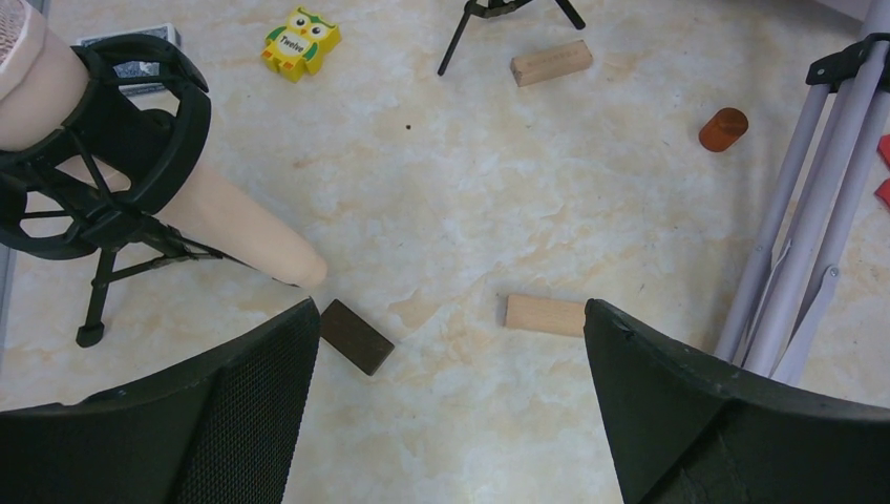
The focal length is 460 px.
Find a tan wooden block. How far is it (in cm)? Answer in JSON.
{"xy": [564, 60], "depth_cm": 43.2}
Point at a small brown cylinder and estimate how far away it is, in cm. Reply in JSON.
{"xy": [724, 128], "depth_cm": 39.3}
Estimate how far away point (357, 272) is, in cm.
37.8
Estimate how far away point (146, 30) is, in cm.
44.6
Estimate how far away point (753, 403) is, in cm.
6.8
